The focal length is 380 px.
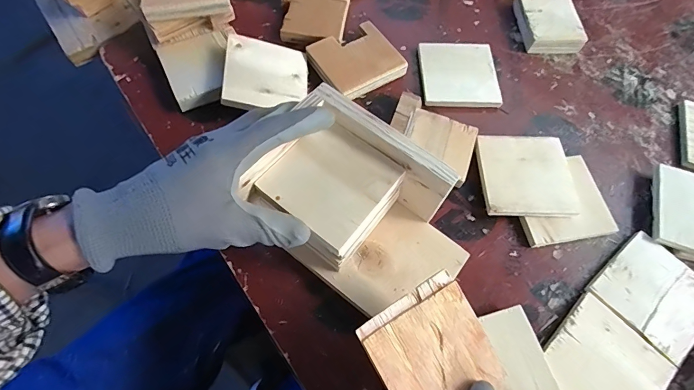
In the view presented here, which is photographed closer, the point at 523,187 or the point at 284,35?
the point at 523,187

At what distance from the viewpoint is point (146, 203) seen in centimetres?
25.4

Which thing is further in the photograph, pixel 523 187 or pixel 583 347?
pixel 523 187

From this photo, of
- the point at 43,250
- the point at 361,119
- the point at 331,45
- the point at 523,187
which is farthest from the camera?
the point at 331,45

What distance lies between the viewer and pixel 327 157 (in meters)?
0.317

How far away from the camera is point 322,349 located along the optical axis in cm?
32.8

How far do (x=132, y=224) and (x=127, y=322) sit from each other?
264 mm

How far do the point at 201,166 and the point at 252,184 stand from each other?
0.168 ft

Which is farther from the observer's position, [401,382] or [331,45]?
[331,45]

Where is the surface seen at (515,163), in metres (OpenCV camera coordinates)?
(0.174, -0.033, 0.392)

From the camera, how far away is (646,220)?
0.390 meters

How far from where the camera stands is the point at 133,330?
0.438m

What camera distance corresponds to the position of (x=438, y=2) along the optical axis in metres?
0.513

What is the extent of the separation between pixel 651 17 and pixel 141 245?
667mm

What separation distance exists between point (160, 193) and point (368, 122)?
167mm

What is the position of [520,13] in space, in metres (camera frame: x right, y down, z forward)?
(0.229, -0.240, 0.499)

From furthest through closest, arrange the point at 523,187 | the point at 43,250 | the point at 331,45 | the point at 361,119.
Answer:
1. the point at 331,45
2. the point at 523,187
3. the point at 361,119
4. the point at 43,250

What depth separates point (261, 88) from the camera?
40.5 centimetres

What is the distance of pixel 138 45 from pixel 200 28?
0.263ft

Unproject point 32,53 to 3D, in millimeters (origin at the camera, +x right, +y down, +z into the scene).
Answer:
(-987, -444, 1186)

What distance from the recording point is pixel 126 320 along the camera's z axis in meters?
0.449

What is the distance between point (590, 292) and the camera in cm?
35.0

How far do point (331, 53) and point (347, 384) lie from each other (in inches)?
13.70
